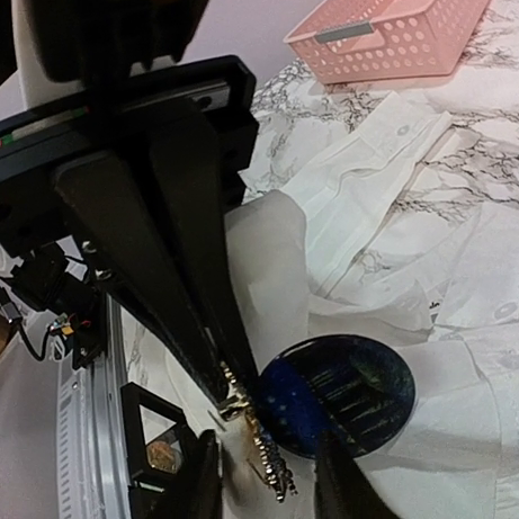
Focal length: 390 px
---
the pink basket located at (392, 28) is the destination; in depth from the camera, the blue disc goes farther
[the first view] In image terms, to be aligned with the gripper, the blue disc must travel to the left.
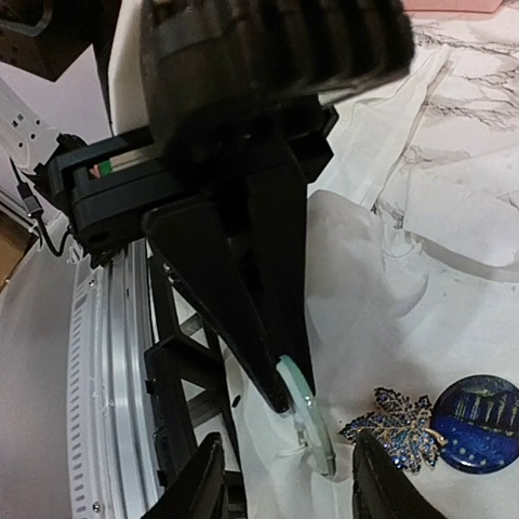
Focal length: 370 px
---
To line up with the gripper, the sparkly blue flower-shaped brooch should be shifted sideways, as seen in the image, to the left.
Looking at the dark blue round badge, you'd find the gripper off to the left in this shot.
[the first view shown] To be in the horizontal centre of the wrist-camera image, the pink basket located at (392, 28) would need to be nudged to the left.
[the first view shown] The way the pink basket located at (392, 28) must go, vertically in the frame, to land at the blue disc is down.
